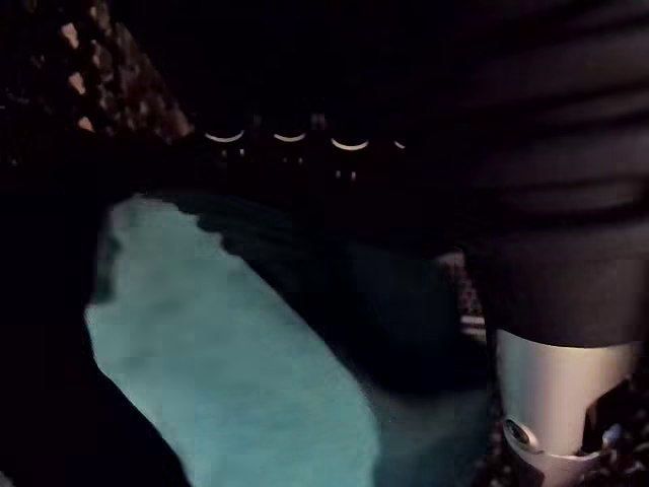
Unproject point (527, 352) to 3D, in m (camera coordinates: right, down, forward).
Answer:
(0.041, 0.021, 0.064)

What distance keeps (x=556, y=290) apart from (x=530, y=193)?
2.2cm

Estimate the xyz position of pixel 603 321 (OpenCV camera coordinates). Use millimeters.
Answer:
(56, 14, 62)

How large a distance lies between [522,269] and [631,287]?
2.0 centimetres

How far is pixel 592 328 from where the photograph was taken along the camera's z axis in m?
0.063

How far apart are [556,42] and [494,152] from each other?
18mm

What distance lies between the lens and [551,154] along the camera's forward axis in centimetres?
5.0

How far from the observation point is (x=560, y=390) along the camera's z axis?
0.207 ft

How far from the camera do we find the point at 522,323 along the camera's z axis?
0.225 ft

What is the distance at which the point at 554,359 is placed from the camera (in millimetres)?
63

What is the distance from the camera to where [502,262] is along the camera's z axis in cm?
6.3

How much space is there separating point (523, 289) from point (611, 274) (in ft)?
0.050

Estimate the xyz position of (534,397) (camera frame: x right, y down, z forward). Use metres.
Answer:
(0.044, 0.031, 0.067)

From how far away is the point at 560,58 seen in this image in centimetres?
4.3

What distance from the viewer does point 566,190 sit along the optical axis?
52mm

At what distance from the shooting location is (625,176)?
0.158 ft

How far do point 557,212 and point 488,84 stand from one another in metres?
0.026
